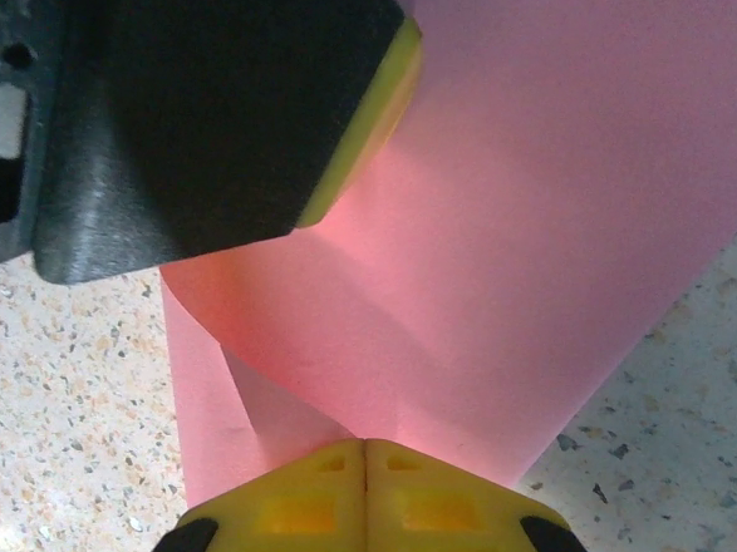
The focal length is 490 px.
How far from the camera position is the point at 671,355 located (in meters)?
0.093

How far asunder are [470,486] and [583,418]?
4.0 cm

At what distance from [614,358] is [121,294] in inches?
4.89

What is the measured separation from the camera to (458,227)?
104 millimetres

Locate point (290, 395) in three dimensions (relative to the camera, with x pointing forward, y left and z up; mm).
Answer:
(123, 20, -30)

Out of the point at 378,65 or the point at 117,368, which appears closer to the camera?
the point at 378,65

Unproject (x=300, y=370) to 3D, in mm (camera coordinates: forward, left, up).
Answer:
(122, 17, -24)

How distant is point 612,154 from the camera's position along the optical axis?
93 millimetres

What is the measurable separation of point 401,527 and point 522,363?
2.05 inches

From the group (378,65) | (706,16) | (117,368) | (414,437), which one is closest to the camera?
(378,65)

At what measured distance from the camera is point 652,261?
3.64 inches

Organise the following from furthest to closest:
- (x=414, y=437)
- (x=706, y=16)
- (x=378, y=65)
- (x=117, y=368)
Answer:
(x=117, y=368) → (x=414, y=437) → (x=706, y=16) → (x=378, y=65)

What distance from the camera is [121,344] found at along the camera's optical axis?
0.138m

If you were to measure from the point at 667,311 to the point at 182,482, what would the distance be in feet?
0.420

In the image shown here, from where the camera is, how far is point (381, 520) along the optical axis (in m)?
0.062

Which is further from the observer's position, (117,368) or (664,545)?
(117,368)

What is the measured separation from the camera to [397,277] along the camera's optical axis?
0.363ft

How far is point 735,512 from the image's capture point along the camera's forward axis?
92mm

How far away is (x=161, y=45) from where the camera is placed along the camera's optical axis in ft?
0.159

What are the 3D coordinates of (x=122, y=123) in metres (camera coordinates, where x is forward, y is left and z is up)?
(0.052, 0.026, 0.016)

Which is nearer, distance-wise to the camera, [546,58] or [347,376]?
[546,58]

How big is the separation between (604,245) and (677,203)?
0.55 inches

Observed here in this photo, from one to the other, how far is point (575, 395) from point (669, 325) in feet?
0.072
